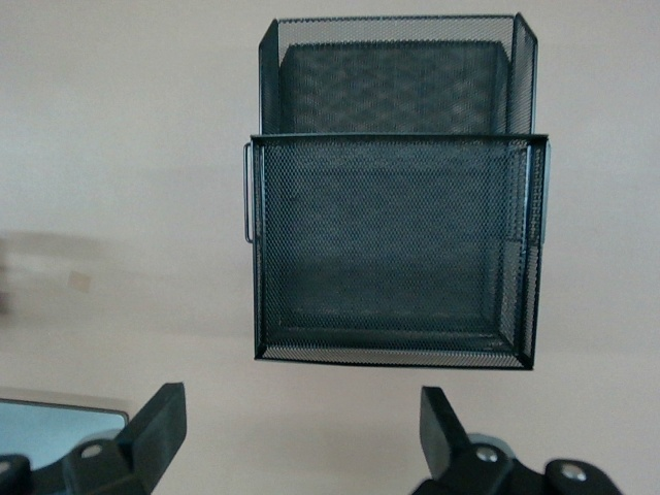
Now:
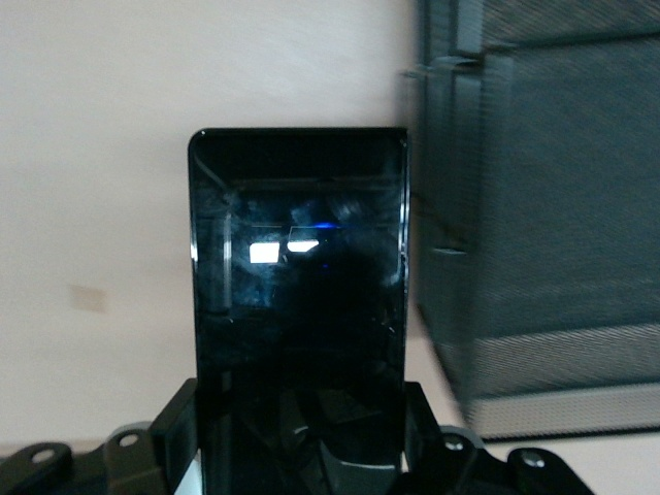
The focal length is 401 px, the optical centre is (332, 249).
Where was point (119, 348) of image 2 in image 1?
[92, 320]
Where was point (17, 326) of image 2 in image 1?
[33, 295]
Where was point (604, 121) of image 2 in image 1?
[414, 197]
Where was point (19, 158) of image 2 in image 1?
[63, 188]
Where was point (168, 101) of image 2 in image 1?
[151, 164]
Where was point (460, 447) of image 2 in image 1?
on the gripper
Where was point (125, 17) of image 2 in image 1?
[137, 118]
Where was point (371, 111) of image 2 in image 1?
hidden
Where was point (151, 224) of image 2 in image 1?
[128, 236]
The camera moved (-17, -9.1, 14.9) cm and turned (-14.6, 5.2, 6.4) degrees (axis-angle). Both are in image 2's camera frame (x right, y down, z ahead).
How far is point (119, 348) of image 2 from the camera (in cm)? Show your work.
Match in image 1: (92, 320)
Lens distortion: small
Without the rotation = (92, 320) rotated by (14.6, -5.2, -6.4) degrees = (50, 248)
Disparity in y = 248 − 348 = -100 px
Pixels from centre = 248 − 249 = -1 px
Depth = (focal length × move down − pixels from centre × move ahead) / disparity = (401 × (-9.1) − (-1) × 14.9) / (-100) = (-3649.1 − (-14.9)) / (-100) = -3634.2 / (-100) = 36.3 cm
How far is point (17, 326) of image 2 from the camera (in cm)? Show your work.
Match in image 1: (33, 295)
Lens distortion: small
Without the rotation = (33, 295) rotated by (14.6, -5.2, -6.4) degrees = (-23, 230)
Disparity in y = 230 − 326 = -96 px
Pixels from centre = 230 − 249 = -19 px
Depth = (focal length × move down − pixels from centre × move ahead) / disparity = (401 × (-9.1) − (-19) × 14.9) / (-96) = (-3649.1 − (-283.1)) / (-96) = -3366 / (-96) = 35.1 cm
